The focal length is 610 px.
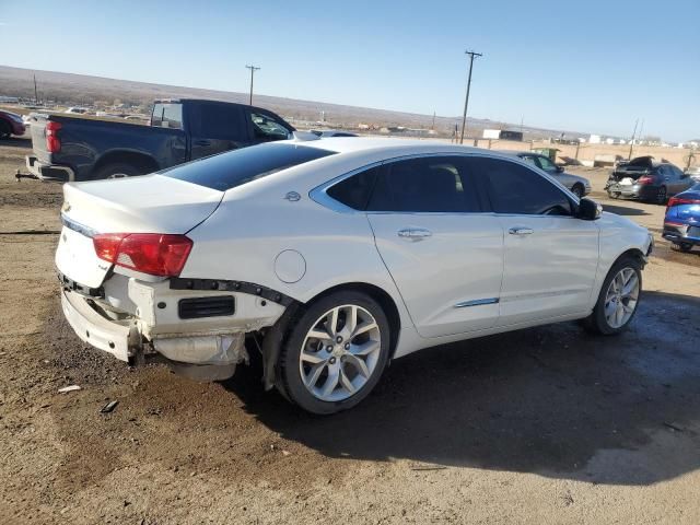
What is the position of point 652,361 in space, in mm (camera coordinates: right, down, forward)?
(2509, 821, 5031)

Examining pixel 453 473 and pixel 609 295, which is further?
pixel 609 295

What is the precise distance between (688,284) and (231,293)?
7.02m

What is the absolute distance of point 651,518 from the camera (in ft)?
9.59

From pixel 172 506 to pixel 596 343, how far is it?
3983 mm

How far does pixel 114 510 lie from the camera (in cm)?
269

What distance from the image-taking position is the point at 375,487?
300cm

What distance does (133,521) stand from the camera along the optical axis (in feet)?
8.61

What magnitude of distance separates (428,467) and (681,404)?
2178 mm

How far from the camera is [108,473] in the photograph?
2.96 m

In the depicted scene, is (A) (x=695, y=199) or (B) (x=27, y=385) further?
(A) (x=695, y=199)

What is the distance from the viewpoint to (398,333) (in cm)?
388

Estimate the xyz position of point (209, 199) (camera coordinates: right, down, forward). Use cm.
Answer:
(-76, -34, 329)

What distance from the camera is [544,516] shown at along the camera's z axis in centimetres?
288

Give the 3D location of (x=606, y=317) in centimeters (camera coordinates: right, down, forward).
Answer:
(229, 49, 542)

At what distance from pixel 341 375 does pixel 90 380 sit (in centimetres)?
166

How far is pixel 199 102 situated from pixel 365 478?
8.46 m

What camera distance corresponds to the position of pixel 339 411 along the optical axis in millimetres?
3717

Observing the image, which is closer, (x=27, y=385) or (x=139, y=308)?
(x=139, y=308)

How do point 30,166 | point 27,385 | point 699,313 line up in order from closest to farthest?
point 27,385
point 699,313
point 30,166

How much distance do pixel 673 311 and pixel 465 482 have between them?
15.1 ft

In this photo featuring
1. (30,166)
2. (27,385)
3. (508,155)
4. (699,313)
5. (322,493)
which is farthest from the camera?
(30,166)

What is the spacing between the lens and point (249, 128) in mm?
10484
